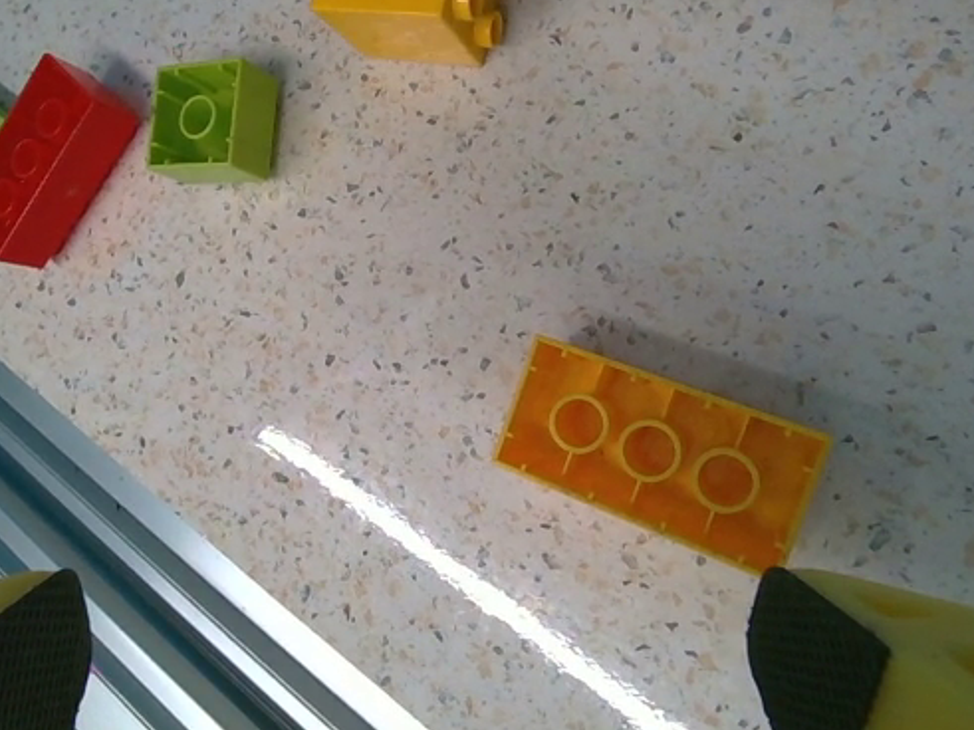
The orange brick is roughly 1.2 inches across.
Measured end to end, the orange brick is approximately 2.5 inches.
